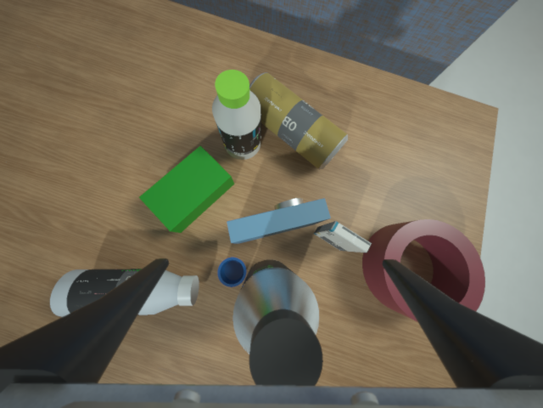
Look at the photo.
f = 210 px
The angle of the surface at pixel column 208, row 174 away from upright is 90°.
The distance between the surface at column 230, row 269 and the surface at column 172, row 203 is 4.0 inches.
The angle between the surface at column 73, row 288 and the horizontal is 19°.
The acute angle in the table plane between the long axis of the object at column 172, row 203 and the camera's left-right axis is 45°.
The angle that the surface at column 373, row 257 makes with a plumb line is 0°.
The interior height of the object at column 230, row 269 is 0.7 inches.
